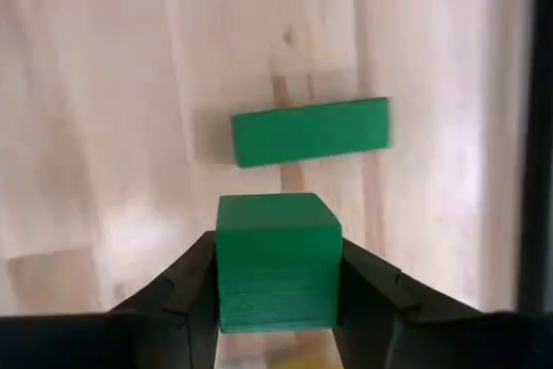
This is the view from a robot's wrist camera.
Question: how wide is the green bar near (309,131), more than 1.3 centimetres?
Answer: yes

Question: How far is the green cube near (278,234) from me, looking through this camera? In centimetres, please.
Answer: 8.1 centimetres

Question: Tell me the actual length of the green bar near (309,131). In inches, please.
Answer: 3.0 inches

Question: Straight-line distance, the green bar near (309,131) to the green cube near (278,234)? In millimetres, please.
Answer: 87 millimetres

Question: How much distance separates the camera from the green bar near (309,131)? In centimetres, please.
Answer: 15.6 centimetres

